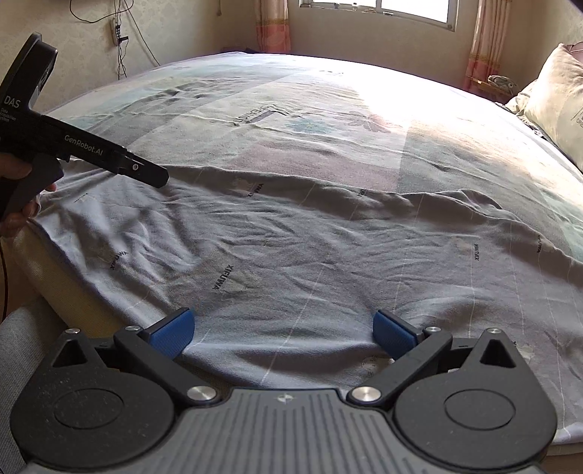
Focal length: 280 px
**Question:** Please report the distance between the lens and the point at column 183, row 282. [millimeters]
**Answer:** 163 mm

**Question:** Relative to the camera, is the point at column 308, row 384 farther off than the point at column 225, row 182?
**Answer:** No

**Question:** What's the camera's distance to the point at column 239, row 80 (millimeters)?
**Answer:** 647 mm

**Question:** How far back from the lens is the point at column 257, row 263 (millimeters)?
**Answer:** 176 mm

**Question:** Work out which of the point at column 427, row 78 and the point at column 239, row 379 is closer to the camera.
**Answer:** The point at column 239, row 379

